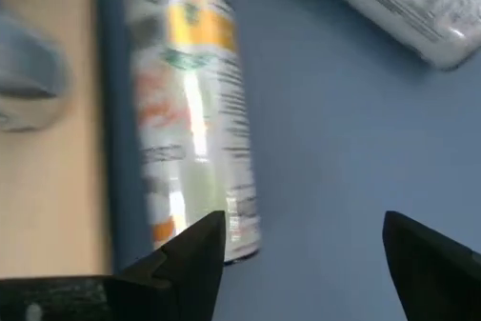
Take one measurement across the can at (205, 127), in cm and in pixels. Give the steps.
Physical size ≈ 5.4 cm
Endpoints: (140, 135), (248, 123)
Size in the image = √((248 − 140)² + (135 − 123)²) = 109 px
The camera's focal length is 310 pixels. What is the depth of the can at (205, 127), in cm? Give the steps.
Distance from the camera = focal length × physical size / size in the image = 310 × 5.4 / 109 = 15.4 cm
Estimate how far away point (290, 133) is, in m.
0.207
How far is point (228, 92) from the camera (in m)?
0.157
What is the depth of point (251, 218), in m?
0.162
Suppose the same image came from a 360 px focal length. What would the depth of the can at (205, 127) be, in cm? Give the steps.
Distance from the camera = focal length × physical size / size in the image = 360 × 5.4 / 109 = 17.8 cm
